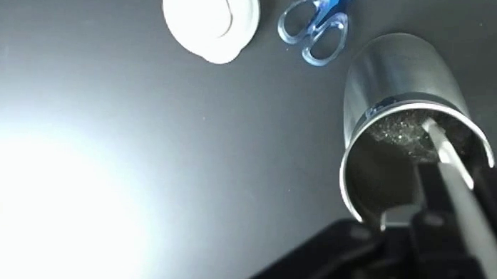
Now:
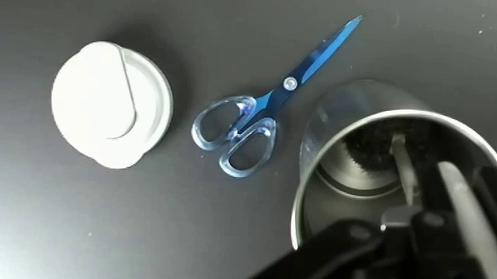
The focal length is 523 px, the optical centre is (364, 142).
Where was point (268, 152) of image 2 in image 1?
[342, 43]
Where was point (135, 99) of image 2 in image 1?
[230, 4]
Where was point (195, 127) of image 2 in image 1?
[280, 23]
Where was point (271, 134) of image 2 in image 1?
[343, 27]
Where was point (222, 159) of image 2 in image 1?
[304, 51]
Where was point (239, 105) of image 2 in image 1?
[315, 3]
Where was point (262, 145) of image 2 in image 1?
[337, 37]
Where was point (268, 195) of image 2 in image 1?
[344, 79]
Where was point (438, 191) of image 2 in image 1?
on the gripper
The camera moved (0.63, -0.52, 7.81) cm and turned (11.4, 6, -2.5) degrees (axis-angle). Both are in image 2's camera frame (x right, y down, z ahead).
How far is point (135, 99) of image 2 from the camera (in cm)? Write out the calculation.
In image 1: (230, 4)
Lens distortion: small
Without the rotation = (230, 4) rotated by (-11.4, -6, 2.5) degrees = (179, 102)
Shift in x = 179 - 135 = 44 px
Pixels from centre = 179 - 364 = -185 px
Depth = (focal length * move right - pixels from centre * move ahead) / shift = (523 * 0.63 - (-185) * 7.81) / 44 = (329.49 - (-1444.85)) / 44 = 1774.34 / 44 = 40.3 cm
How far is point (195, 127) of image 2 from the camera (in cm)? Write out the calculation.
In image 1: (280, 23)
Lens distortion: small
Without the rotation = (280, 23) rotated by (-11.4, -6, 2.5) degrees = (228, 123)
Shift in x = 228 - 195 = 33 px
Pixels from centre = 228 - 364 = -136 px
Depth = (focal length * move right - pixels from centre * move ahead) / shift = (523 * 0.63 - (-136) * 7.81) / 33 = (329.49 - (-1062.16)) / 33 = 1391.65 / 33 = 42.2 cm
